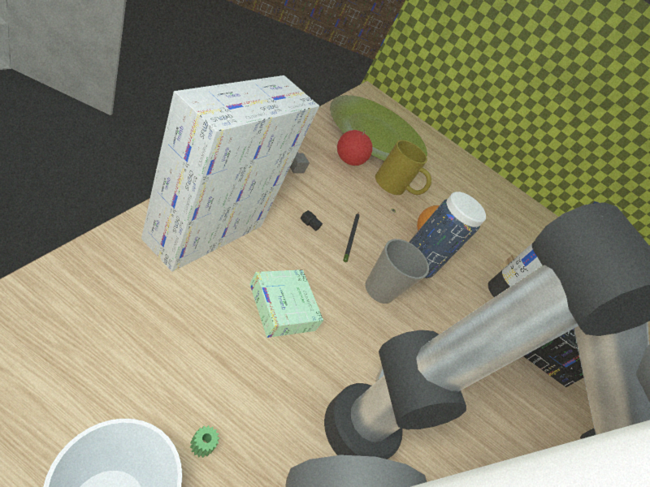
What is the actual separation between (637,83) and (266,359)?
1005 mm

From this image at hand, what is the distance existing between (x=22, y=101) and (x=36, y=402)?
1.705m

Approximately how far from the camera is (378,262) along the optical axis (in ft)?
2.123

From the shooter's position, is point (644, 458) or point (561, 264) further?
point (561, 264)

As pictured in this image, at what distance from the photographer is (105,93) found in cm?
176.8

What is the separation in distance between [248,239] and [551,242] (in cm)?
42.2

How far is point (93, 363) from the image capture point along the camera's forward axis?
44.1 centimetres

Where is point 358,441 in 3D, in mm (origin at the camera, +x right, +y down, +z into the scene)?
(36, 211, 470)

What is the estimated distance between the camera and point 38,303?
0.457m

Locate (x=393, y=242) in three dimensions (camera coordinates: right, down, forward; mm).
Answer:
(103, -2, 656)

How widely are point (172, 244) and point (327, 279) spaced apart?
0.770ft

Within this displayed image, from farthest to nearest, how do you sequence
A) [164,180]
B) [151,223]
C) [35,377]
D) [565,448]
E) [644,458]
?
1. [151,223]
2. [164,180]
3. [35,377]
4. [565,448]
5. [644,458]

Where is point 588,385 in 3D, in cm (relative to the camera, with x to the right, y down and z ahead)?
(23.9, 12.9, 39.9)

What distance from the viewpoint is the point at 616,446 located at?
18.8 cm

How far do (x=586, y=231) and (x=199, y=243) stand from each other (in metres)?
0.417

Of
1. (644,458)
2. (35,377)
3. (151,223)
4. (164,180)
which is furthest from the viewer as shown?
(151,223)

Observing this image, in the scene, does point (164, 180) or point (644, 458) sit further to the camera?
point (164, 180)

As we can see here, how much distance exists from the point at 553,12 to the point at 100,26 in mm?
1483

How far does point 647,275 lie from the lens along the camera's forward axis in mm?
278

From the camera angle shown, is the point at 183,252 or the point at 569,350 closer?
the point at 183,252

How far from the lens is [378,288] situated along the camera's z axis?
2.146ft

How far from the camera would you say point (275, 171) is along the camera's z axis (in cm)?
56.8

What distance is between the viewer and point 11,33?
166.6 centimetres
